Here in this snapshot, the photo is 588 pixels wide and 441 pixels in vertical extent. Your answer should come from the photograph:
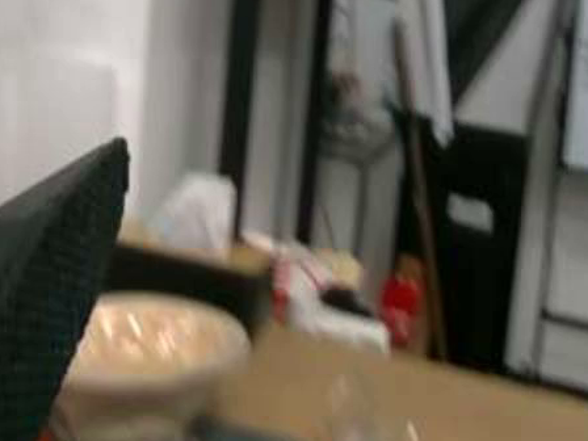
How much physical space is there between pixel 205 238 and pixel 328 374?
20.0 centimetres

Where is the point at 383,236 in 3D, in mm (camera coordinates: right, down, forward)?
(364, 46, 2559)

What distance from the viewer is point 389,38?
264.1 centimetres

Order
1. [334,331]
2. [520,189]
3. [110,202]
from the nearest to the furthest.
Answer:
[110,202] < [334,331] < [520,189]

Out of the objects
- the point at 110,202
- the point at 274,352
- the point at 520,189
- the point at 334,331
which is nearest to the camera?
the point at 110,202

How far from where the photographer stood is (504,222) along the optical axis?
2647mm

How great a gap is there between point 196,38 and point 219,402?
0.493 metres

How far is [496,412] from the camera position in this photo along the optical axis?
73.3 centimetres

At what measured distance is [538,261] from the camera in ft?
8.651

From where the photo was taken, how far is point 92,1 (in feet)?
2.939

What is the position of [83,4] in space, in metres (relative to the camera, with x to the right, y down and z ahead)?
(-0.297, -0.230, 0.900)

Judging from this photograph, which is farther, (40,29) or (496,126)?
(496,126)

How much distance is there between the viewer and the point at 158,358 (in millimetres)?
650

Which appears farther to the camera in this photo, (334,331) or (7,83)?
(334,331)

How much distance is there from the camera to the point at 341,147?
1876mm

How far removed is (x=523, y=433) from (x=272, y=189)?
72.3 centimetres

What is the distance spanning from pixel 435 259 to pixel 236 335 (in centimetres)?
224.4

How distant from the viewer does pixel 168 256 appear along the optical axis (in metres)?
0.787

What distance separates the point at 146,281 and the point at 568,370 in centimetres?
236.1

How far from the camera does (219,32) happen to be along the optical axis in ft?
3.538

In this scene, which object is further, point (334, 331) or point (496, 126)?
point (496, 126)

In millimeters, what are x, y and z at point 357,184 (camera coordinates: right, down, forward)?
(190, -82, 1878)

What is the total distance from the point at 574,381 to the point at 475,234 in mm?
622
